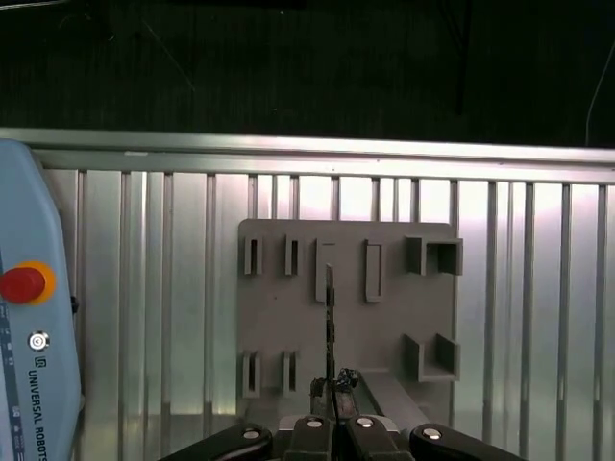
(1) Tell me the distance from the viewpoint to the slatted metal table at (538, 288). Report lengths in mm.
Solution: 381 mm.
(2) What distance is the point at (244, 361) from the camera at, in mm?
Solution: 343 mm.
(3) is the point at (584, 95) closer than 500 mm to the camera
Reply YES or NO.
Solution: NO.
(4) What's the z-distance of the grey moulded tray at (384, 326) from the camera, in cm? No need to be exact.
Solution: 36 cm.
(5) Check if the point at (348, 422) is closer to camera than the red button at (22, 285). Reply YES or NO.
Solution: YES.
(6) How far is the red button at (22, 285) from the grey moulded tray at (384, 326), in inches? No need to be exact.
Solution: 12 in.
